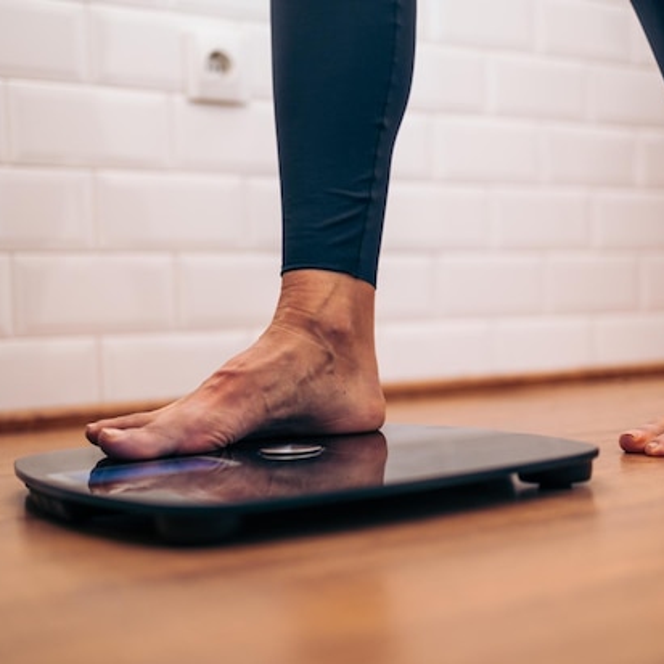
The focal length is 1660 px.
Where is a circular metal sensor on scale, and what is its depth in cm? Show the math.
Pixel: (291, 452)
Edges: (259, 454), (325, 449)
Span in pixels = √((325 - 259)² + (454 - 449)²) = 66 px
Actual span ≈ 4.3 cm
Distance = focal length · actual span / span in pixels = 1660 · 4.3 / 66 = 108.2 cm
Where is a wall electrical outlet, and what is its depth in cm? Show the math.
Pixel: (216, 66)
Edges: (208, 29), (222, 103)
Span in pixels = √((222 - 208)² + (103 - 29)²) = 75 px
Actual span ≈ 8.0 cm
Distance = focal length · actual span / span in pixels = 1660 · 8.0 / 75 = 177.1 cm
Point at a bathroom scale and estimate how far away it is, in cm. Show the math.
Pixel: (290, 478)
Edges: (29, 497), (594, 454)
Span in pixels = √((594 - 29)² + (497 - 454)²) = 567 px
Actual span ≈ 35.2 cm
Distance = focal length · actual span / span in pixels = 1660 · 35.2 / 567 = 103.1 cm
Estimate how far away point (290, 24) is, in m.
1.21
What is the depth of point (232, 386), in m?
1.15
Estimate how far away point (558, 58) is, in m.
2.09
